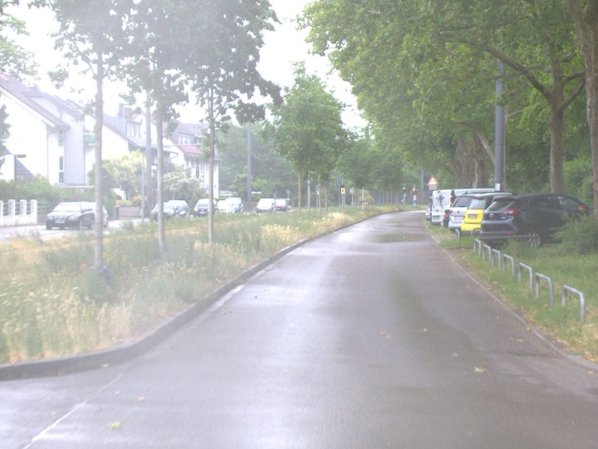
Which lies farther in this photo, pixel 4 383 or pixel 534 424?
pixel 4 383

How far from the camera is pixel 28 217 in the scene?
1452 cm

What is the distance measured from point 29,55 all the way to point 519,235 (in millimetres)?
28744

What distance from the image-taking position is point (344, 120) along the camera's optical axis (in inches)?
2687

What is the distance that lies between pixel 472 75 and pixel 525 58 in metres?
5.24

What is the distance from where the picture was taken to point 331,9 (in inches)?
2039

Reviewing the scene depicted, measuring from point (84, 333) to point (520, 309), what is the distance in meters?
9.96

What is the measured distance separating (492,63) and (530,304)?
951 inches

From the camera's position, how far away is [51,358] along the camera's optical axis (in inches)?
587

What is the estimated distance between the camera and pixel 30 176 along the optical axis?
14536mm

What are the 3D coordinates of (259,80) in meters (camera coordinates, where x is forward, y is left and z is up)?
(35.65, 0.83, 3.00)

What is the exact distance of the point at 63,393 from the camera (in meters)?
14.4

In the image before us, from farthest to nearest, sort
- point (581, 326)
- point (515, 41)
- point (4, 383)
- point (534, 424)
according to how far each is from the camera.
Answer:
point (515, 41), point (581, 326), point (4, 383), point (534, 424)

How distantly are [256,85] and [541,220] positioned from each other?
11.3 m

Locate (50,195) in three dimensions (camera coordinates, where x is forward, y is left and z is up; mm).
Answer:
(14598, 2127, 249)

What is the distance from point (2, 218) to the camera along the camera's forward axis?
14.5 m

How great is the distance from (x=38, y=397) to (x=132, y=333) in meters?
2.60

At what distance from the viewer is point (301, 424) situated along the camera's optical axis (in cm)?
1167

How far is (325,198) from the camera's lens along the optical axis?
74.4 m

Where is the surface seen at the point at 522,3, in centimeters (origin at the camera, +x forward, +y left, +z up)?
(4452, -589, 580)

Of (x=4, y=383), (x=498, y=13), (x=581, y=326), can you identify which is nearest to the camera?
(x=4, y=383)

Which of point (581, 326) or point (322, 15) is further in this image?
point (322, 15)

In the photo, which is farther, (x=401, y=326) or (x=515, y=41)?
(x=515, y=41)
